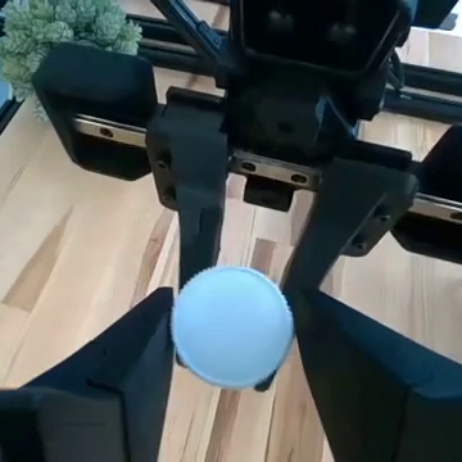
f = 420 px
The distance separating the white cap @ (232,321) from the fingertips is 0.013 m.
